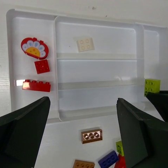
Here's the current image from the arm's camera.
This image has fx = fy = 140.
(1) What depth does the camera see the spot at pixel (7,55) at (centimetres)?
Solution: The depth is 33.7 cm.
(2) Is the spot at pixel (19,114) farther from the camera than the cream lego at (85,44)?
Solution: No
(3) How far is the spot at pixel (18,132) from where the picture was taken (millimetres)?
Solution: 87 mm from the camera.
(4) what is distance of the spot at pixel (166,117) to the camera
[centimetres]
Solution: 29.7 cm or so.
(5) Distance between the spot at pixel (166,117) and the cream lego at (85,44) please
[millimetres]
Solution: Estimated: 275 mm.
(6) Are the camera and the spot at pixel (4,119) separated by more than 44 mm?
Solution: Yes
